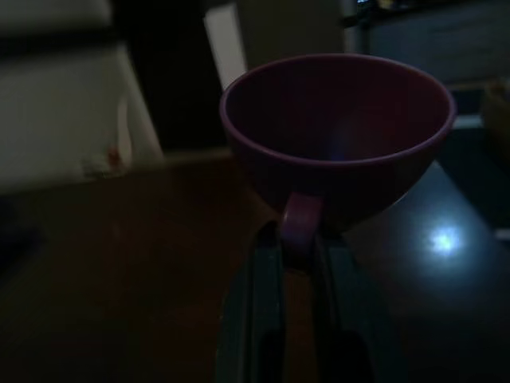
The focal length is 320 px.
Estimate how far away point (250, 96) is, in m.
0.16
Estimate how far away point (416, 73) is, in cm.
13.8
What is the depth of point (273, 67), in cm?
16.3
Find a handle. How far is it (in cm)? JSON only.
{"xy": [304, 209], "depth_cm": 10.1}
